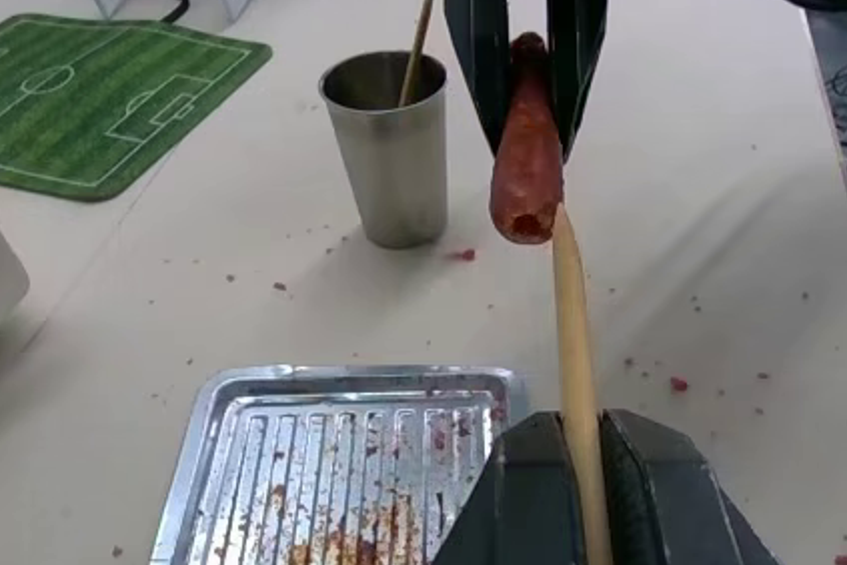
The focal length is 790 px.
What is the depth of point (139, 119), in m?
0.502
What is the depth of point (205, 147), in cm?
48.4
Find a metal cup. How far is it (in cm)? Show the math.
Position in the image: (391, 145)
Endpoints: (382, 52), (386, 247)
Size in pixels = √((386 − 382)² + (247 − 52)²) = 195 px
Actual size ≈ 9.5 cm
Distance = focal length × actual size ÷ size in pixels = 790 × 9.5 ÷ 195 = 38.5 cm
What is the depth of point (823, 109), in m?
0.498
